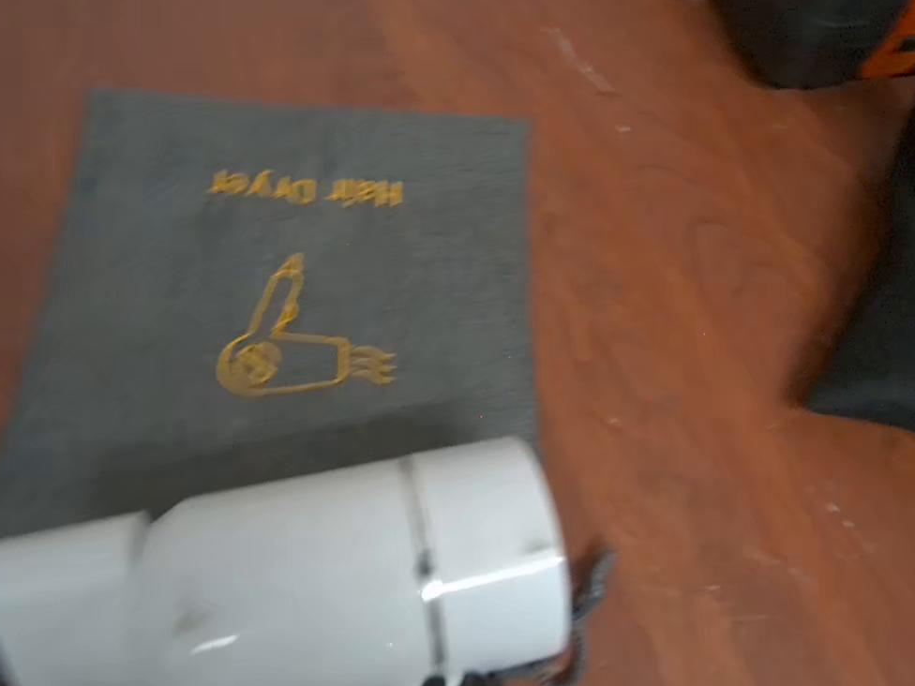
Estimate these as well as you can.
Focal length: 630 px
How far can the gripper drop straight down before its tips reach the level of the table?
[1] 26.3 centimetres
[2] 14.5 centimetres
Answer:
2
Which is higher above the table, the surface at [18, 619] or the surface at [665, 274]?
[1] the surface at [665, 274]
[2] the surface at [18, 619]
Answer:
2
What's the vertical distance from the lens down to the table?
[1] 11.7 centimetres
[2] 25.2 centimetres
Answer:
2
